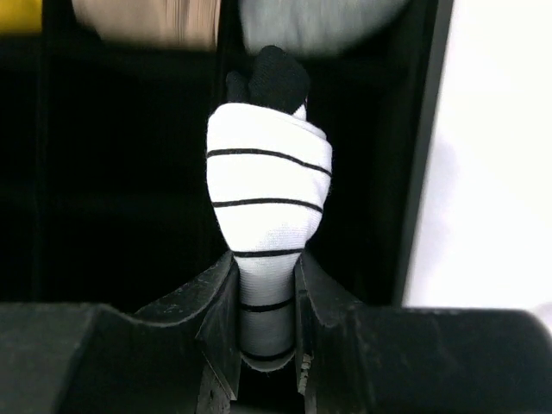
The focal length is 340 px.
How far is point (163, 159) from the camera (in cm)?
19.7
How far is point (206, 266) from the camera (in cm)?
16.7
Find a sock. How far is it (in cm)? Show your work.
Pixel: (269, 159)
Edge pixels: (269, 47), (269, 370)
Apparent span = 370 - 47 = 323 px
True span ≈ 10.9 cm
Depth = focal length * true span / apparent span = 340 * 10.9 / 323 = 11.5 cm
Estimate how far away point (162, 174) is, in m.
0.199
